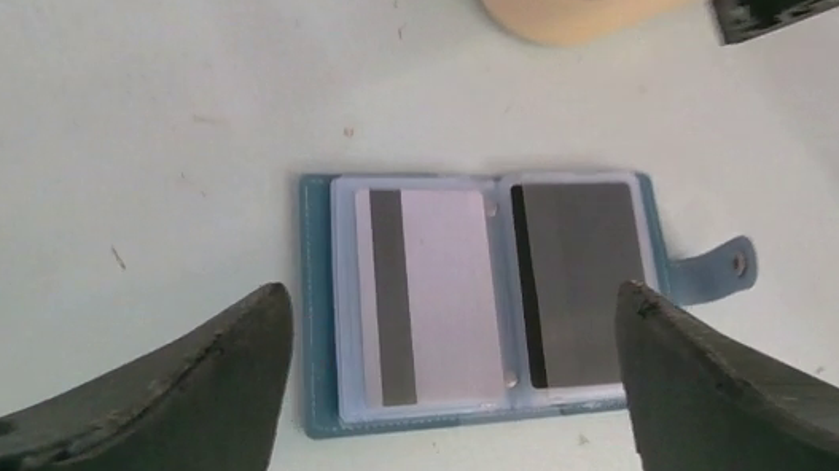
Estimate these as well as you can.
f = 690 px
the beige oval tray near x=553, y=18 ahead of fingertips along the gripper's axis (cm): 18.1
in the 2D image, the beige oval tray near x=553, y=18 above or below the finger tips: above
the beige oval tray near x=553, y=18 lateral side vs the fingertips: right
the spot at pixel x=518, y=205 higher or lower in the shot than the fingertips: higher
